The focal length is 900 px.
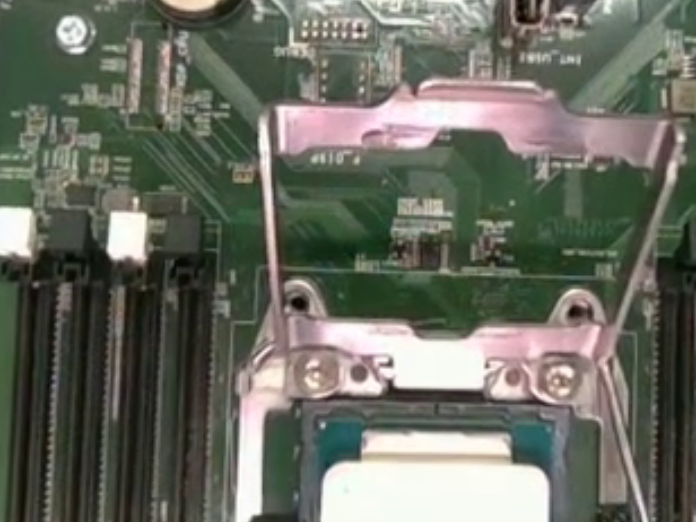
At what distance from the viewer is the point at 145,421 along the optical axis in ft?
0.58

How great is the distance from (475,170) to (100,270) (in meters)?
0.07

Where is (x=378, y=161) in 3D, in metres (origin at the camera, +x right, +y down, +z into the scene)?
(0.006, -0.020, 0.178)

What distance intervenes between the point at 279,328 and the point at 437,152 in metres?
0.05

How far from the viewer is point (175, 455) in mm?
177

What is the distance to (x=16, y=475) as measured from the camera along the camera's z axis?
177 millimetres

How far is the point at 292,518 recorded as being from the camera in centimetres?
15.0

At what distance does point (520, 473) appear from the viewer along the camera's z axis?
0.559ft

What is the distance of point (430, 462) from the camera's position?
0.561 ft

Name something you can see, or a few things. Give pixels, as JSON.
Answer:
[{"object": "cpu cover", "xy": [466, 107]}]

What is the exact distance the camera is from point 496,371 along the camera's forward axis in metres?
0.17

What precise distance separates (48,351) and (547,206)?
10.1cm

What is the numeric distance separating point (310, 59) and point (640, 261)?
0.08 meters

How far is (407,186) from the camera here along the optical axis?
0.18 m

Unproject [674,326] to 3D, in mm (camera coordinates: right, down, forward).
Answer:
(64, 13, 176)
